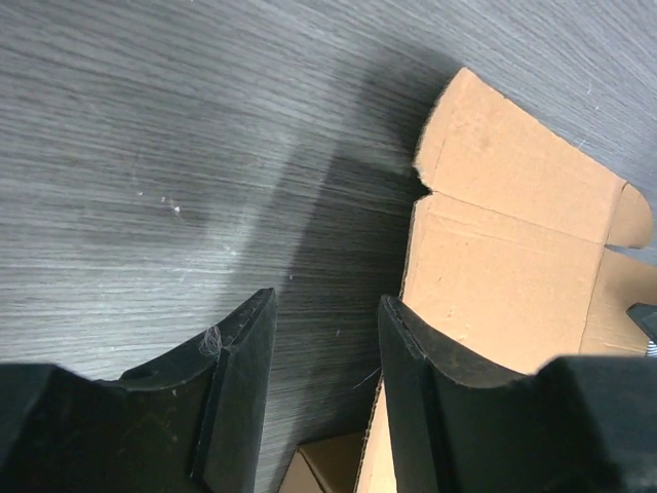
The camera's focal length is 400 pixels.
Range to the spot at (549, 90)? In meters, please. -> Roughly 0.242 m
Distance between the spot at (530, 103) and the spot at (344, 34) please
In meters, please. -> Roughly 0.139 m
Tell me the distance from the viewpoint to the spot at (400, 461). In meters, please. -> Roughly 0.101 m
